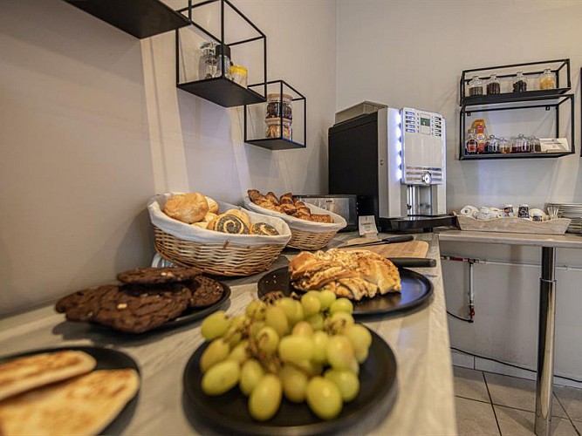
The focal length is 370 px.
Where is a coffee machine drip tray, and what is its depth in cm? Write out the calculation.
Position in the image: (417, 222)
Edge pixels: (380, 225), (455, 220)
Size in the image = √((455 - 380)² + (225 - 220)²) = 75 px
Physical size ≈ 26.3 cm
Distance from the camera = focal length · physical size / size in the image = 370 · 26.3 / 75 = 129.7 cm
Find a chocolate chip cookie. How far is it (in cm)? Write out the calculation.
Position in the image: (158, 275)
Edge pixels: (117, 277), (201, 273)
Size in the image = √((201 - 117)² + (277 - 273)²) = 84 px
Physical size ≈ 11.4 cm
Distance from the camera = focal length · physical size / size in the image = 370 · 11.4 / 84 = 50.2 cm
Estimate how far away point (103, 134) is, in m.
0.70
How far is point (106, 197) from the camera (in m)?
0.70
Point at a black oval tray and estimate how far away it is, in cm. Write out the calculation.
Position in the image: (366, 305)
Edge pixels: (257, 284), (428, 296)
Size in the image = √((428 - 257)² + (296 - 284)²) = 171 px
Physical size ≈ 27.4 cm
Distance from the camera = focal length · physical size / size in the image = 370 · 27.4 / 171 = 59.3 cm
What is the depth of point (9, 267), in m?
0.57
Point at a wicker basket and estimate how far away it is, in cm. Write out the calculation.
Position in the image: (215, 243)
Edge pixels: (154, 235), (280, 252)
Size in the image = √((280 - 154)² + (252 - 235)²) = 127 px
Physical size ≈ 22.8 cm
Distance from the camera = focal length · physical size / size in the image = 370 · 22.8 / 127 = 66.4 cm
